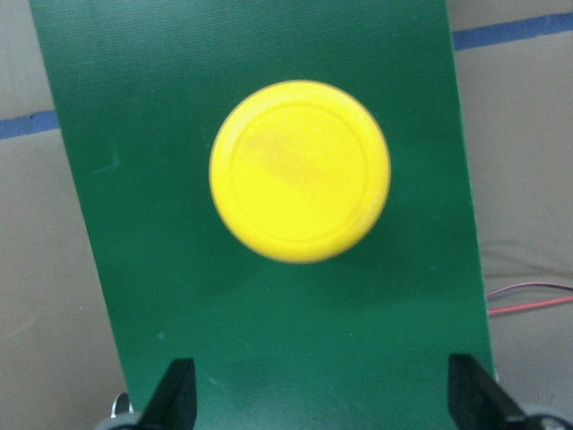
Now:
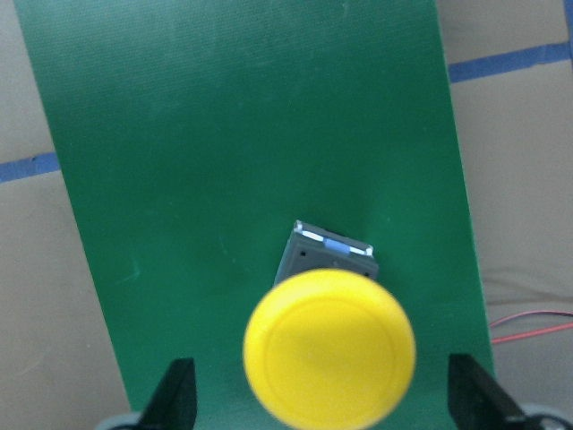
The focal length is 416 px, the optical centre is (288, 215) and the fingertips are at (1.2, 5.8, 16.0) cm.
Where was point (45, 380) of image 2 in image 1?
[36, 343]
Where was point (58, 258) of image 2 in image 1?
[54, 217]
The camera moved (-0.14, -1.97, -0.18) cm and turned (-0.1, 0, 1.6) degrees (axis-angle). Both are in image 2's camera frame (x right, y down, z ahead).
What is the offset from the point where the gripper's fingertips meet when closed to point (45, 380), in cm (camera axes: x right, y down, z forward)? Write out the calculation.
Same point in image 1: (36, 343)
Lens distortion: small
Corrected for the turn = (36, 343) rotated by (0.1, 0, -1.6) degrees = (40, 349)
Disparity in y = 349 - 380 = -31 px
Pixels from centre = 349 - 215 = 134 px
Depth = (focal length * move down - pixels from centre * move ahead) / disparity = (416 * (-1.97) - 134 * (-0.18)) / (-31) = (-819.52 - (-24.12)) / (-31) = -795.4 / (-31) = 25.7 cm
Right of the camera = (x - centre x) * depth / focal length = (45 - 288) * 25.7 / 416 = -15.0 cm
Down from the camera = (y - centre y) * depth / focal length = (380 - 215) * 25.7 / 416 = 10.2 cm
Offset = (right, down, depth) - fingertips = (-15.0, 10.2, 25.7) - (1.2, 5.8, 16.0) = (-16.2, 4.4, 9.7) cm
Between the fingers? no
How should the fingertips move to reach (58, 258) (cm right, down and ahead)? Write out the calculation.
Same point in image 1: (54, 217)
Lens distortion: small
Corrected for the turn = (54, 217) rotated by (0.1, 0, -1.6) degrees = (54, 223)
Disparity in y = 223 - 258 = -35 px
Pixels from centre = 223 - 215 = 8 px
Depth = (focal length * move down - pixels from centre * move ahead) / disparity = (416 * (-1.97) - 8 * (-0.18)) / (-35) = (-819.52 - (-1.44)) / (-35) = -818.08 / (-35) = 23.4 cm
Right of the camera = (x - centre x) * depth / focal length = (58 - 288) * 23.4 / 416 = -12.9 cm
Down from the camera = (y - centre y) * depth / focal length = (258 - 215) * 23.4 / 416 = 2.4 cm
Offset = (right, down, depth) - fingertips = (-12.9, 2.4, 23.4) - (1.2, 5.8, 16.0) = (-14.1, -3.4, 7.4) cm
Between the fingers? no
